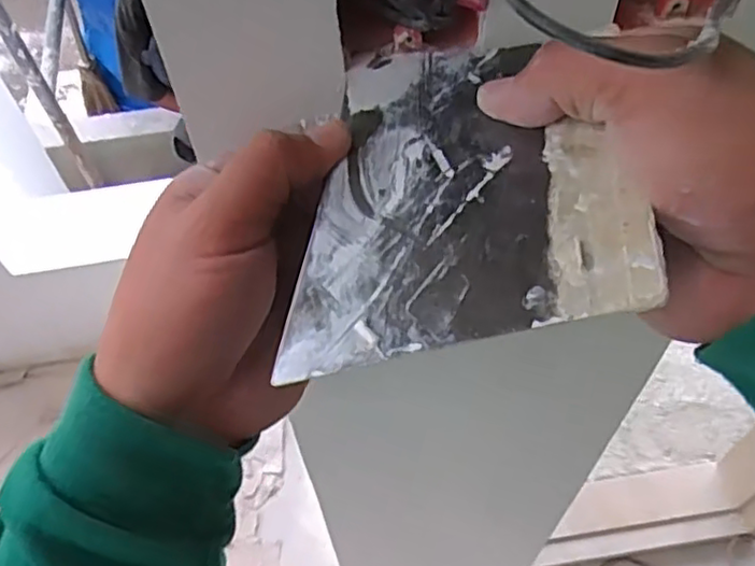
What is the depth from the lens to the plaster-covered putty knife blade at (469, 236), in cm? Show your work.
Opposite edges: (293, 291), (668, 291)
Actual span parallel to the image plane ≈ 11.6 cm
Apparent span = 668 − 293 = 375 px
Focal length ≈ 700 px
Depth = focal length × actual span ÷ apparent span = 700 × 11.6 ÷ 375 = 21.7 cm
